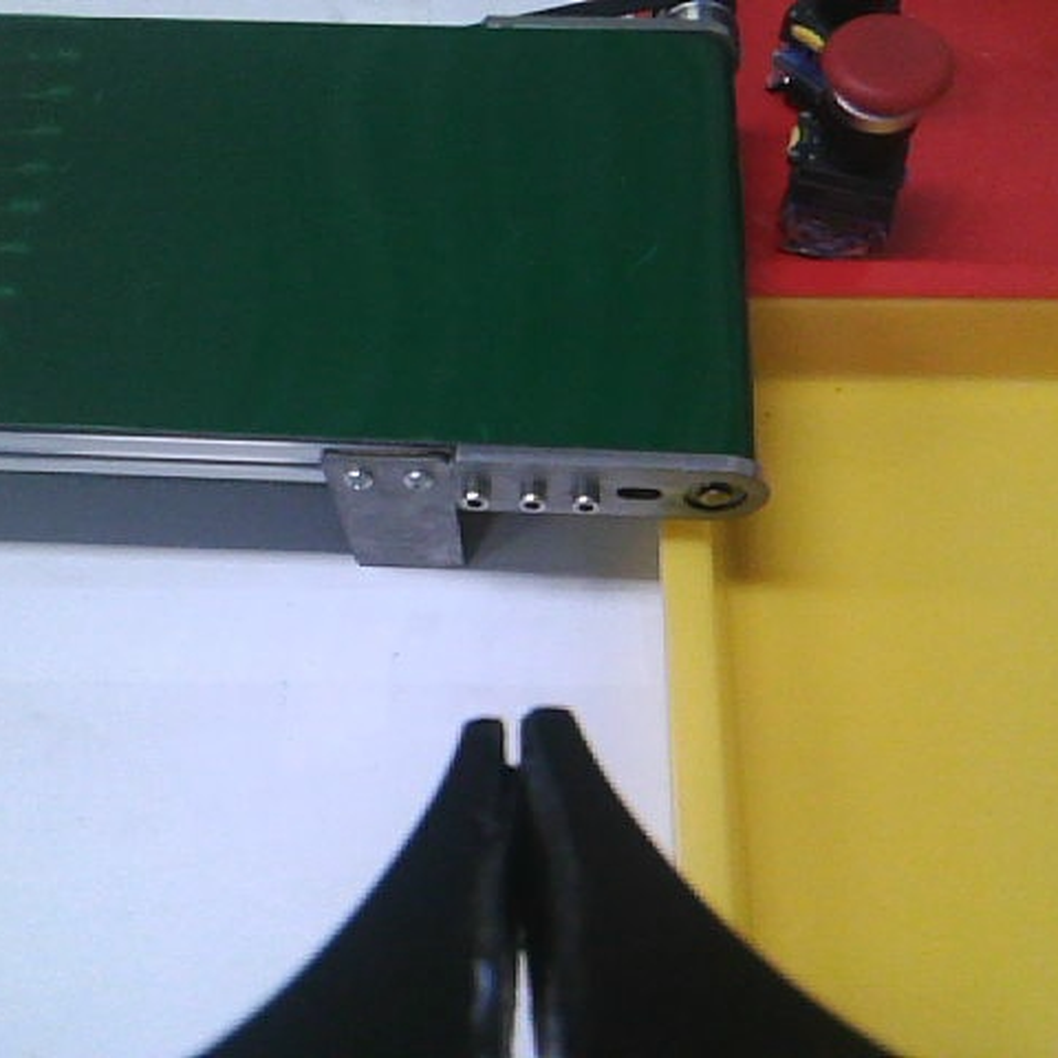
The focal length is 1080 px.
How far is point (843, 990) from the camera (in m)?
0.282
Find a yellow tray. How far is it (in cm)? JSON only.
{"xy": [944, 662], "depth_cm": 32.0}
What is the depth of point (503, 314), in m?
0.298
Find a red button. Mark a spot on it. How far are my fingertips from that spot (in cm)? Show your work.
Where the fingertips would meet: pixel (529, 799), depth ~ 11.7 cm
Red button: pixel (884, 65), depth ~ 32.2 cm
Ahead = object depth - fingertip depth = 32.2 - 11.7 = 20.5 cm
Right of the fingertips ~ 10.6 cm
Down from the fingertips ~ -16.2 cm
Total distance = sqrt(ahead**2 + right**2 + down**2) = sqrt(20.5**2 + 10.6**2 + (-16.2)**2) = 28.2 cm
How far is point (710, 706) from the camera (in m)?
0.294
